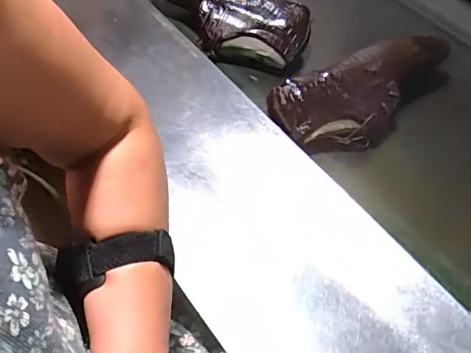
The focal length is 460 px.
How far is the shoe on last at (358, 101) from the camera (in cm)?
63.5
